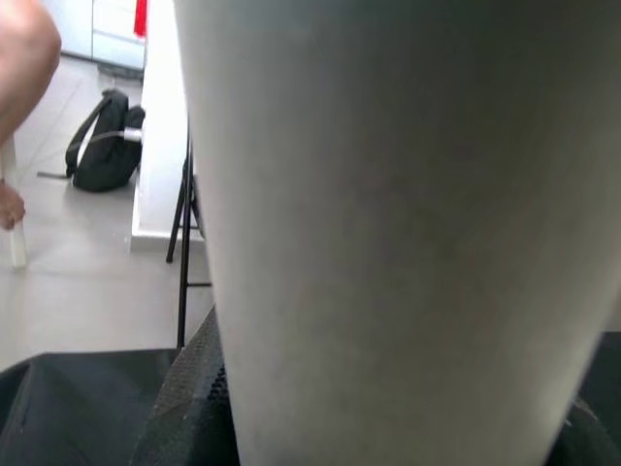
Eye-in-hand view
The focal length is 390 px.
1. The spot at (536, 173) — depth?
4 cm
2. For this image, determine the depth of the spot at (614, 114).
4 cm
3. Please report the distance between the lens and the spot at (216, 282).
6 cm
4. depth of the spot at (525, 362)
5 cm
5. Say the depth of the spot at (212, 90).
5 cm
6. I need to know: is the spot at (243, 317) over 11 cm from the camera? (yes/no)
no
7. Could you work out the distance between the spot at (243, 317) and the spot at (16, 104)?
98 cm
